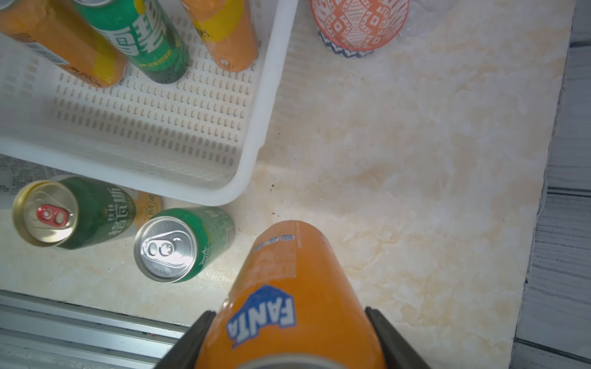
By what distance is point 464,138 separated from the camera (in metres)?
0.297

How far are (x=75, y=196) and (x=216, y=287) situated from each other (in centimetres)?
18.3

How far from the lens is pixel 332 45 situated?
25.2cm

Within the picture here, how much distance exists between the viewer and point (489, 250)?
11.72 inches

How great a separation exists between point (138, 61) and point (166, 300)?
28.3cm

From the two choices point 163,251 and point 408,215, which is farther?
point 408,215

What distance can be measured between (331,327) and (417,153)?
11.83 inches

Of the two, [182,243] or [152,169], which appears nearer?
[182,243]

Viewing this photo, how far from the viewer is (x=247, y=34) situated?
234 millimetres

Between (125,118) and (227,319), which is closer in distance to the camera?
(227,319)

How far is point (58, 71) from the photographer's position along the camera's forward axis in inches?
11.01

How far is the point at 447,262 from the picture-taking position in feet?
0.972

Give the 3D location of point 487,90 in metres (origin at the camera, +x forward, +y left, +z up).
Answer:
(0.297, -0.281, 0.140)

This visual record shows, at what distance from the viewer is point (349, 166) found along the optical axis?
0.293 metres

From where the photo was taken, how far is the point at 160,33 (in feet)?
0.722

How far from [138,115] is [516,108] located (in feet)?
1.756

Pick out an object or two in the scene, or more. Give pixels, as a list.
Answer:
- Fanta can [287,262]

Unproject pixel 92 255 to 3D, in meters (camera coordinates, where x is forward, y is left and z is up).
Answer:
(0.285, 0.275, -0.080)
